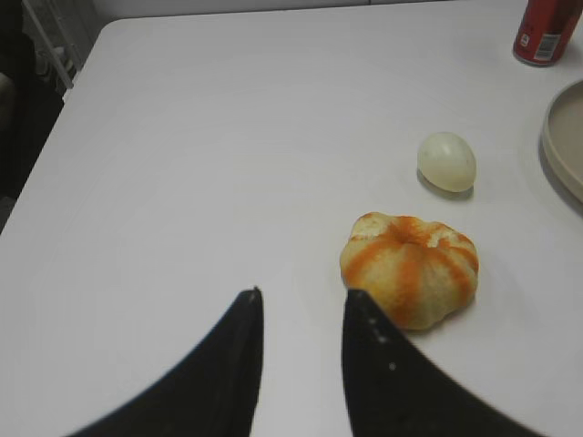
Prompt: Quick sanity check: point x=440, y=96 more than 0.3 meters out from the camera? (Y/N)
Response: Y.

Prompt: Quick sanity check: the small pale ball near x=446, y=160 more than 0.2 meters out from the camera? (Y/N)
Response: Y.

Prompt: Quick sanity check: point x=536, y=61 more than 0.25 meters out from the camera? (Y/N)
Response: Y.

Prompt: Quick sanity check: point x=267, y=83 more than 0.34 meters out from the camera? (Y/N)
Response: Y.

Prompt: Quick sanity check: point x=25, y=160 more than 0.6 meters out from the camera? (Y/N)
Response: Y.

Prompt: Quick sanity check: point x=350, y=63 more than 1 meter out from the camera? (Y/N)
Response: N.

